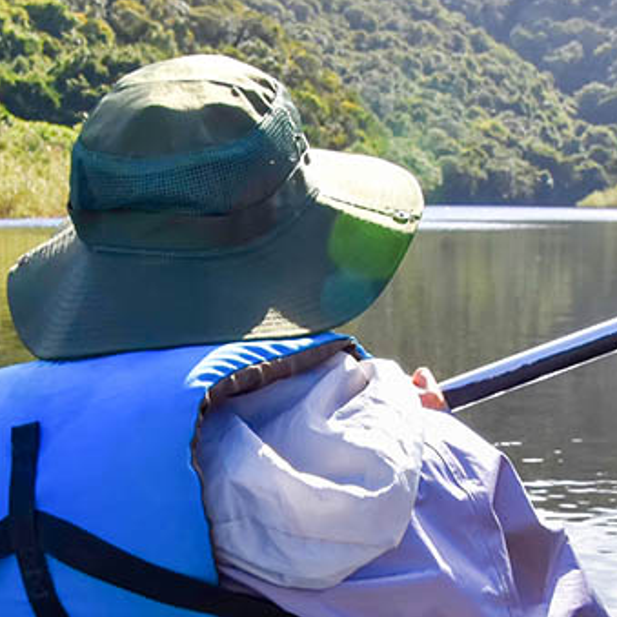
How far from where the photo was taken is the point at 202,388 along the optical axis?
1497mm

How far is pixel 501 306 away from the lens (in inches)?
564

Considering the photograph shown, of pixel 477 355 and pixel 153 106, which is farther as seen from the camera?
pixel 477 355

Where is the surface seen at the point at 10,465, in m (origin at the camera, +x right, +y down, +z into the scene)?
(-0.28, 0.14, 1.52)

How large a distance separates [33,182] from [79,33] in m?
31.0

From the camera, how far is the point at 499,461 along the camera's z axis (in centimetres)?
174

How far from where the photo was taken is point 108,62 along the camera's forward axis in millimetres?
42775

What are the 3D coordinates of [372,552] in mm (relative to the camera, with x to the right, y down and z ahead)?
(58, 222, 1491)

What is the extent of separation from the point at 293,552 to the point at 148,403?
7.5 inches

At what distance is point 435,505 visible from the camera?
1.60m

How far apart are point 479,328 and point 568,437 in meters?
4.57

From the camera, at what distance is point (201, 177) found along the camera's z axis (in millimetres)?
1693

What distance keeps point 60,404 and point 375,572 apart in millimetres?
333

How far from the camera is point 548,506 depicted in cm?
615

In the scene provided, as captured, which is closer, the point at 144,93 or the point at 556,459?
the point at 144,93

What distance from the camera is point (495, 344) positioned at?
441 inches

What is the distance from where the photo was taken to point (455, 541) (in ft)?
5.28

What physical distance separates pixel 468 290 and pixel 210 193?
14.6 meters

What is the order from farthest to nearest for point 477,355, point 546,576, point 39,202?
point 39,202
point 477,355
point 546,576

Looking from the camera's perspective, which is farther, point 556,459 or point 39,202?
point 39,202

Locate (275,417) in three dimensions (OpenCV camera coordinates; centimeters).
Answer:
(-3, 11, 159)

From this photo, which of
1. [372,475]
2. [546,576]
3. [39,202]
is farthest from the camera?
[39,202]

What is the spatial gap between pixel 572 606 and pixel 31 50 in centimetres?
4056
